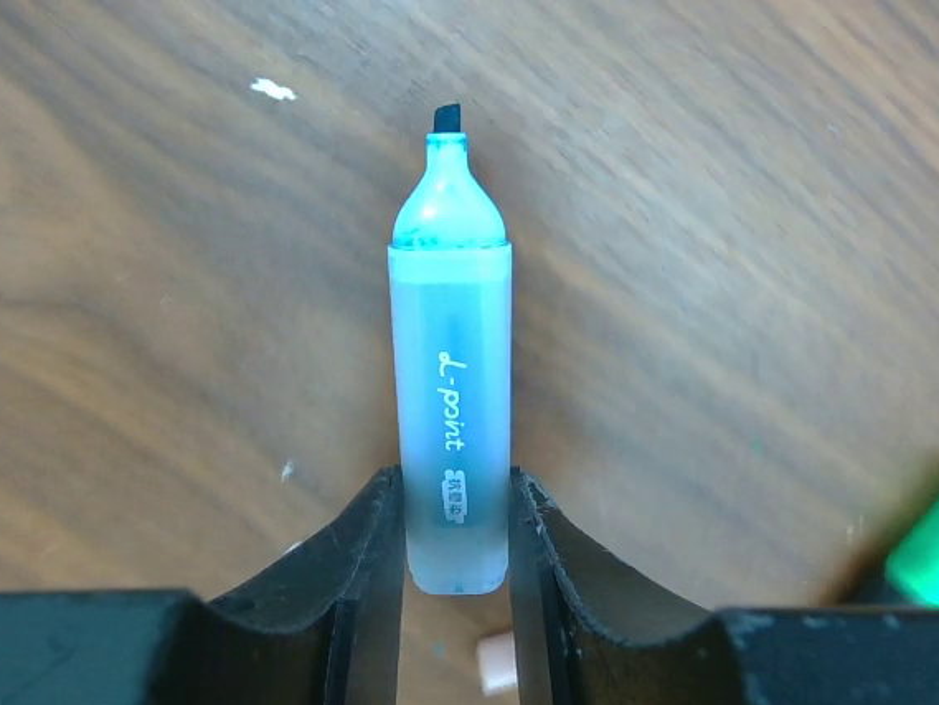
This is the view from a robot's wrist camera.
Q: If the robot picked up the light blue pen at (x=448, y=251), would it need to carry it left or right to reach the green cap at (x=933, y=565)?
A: right
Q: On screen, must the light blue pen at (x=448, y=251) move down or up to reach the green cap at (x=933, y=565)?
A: down
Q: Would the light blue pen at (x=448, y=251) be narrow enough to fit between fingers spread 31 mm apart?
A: yep
